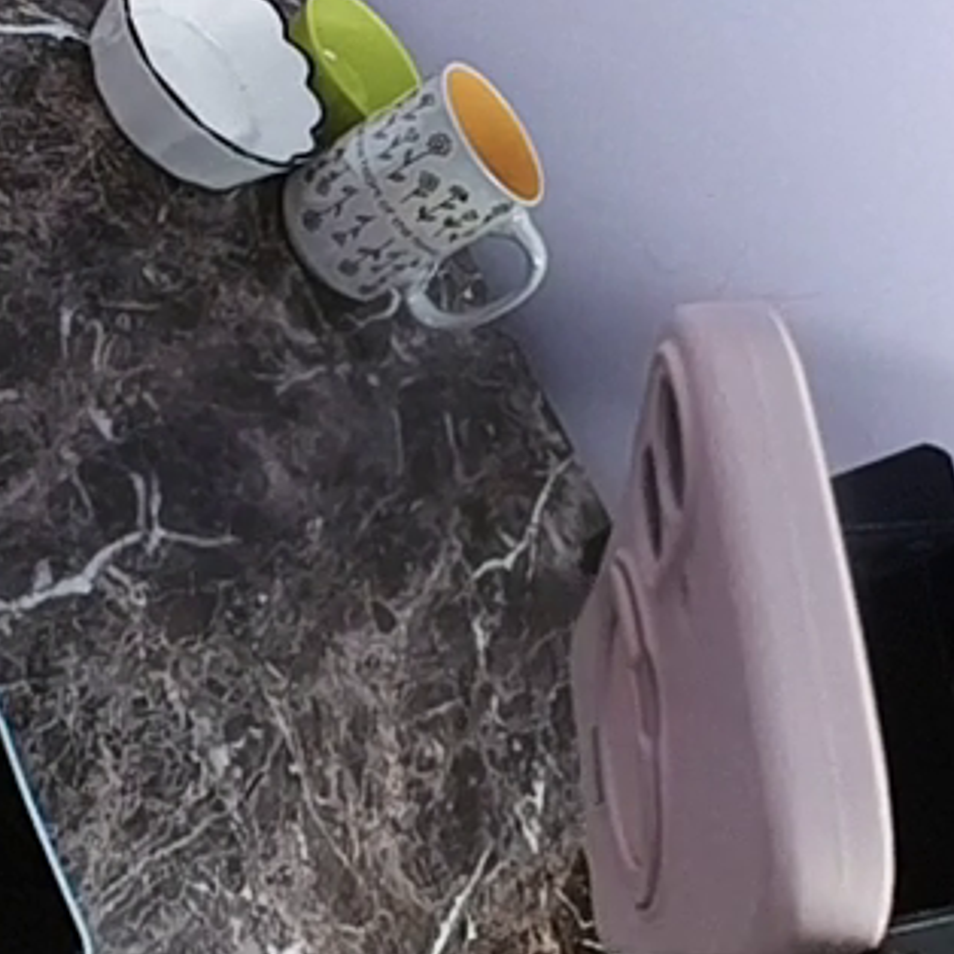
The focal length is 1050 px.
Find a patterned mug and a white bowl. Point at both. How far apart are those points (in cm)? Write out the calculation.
Patterned mug: at (435, 174), depth: about 49.8 cm
White bowl: at (199, 68), depth: about 47.9 cm
Gap in the image plane: about 13.4 cm
Depth gap = 49.8 - 47.9 = 1.9 cm
Straight-line distance = sqrt(gap in the image plane^2 + depth gap^2) = sqrt(13.4^2 + 1.9^2) = 13.5 cm
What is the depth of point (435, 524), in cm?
55.9
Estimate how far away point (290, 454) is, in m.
0.476
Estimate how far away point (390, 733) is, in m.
0.460
